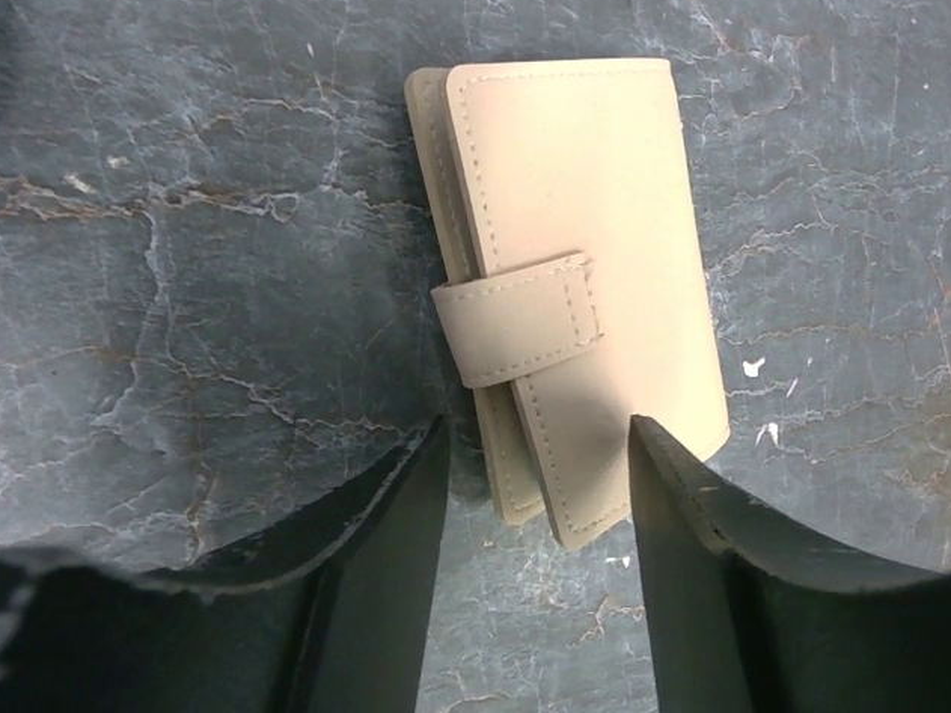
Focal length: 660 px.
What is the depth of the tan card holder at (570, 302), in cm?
14.5
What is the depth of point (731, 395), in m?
0.209
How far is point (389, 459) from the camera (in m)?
0.116
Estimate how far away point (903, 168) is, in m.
0.261
